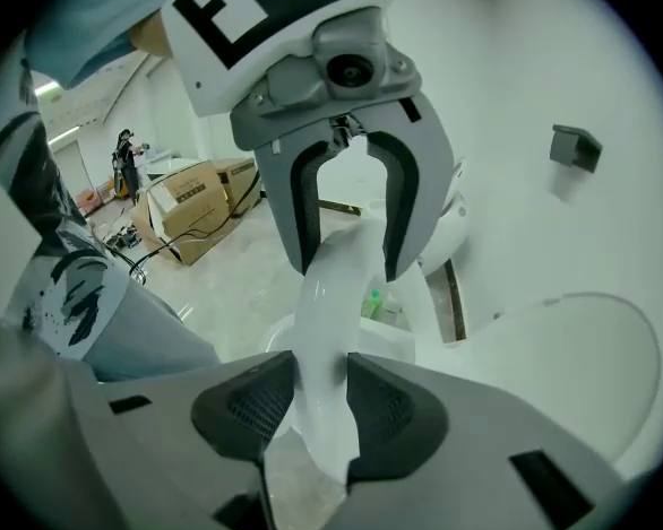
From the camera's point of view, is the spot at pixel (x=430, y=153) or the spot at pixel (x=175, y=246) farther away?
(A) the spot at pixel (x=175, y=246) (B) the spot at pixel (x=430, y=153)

(A) the spot at pixel (x=175, y=246)

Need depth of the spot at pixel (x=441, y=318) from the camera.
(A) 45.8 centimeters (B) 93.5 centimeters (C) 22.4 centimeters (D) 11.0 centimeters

(B) 93.5 centimeters

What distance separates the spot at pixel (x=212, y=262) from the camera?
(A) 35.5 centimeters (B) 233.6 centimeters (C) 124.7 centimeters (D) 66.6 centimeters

(C) 124.7 centimeters

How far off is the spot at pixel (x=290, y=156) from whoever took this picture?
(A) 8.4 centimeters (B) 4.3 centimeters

(A) 8.4 centimeters

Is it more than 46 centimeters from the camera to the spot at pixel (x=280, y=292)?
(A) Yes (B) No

(A) Yes

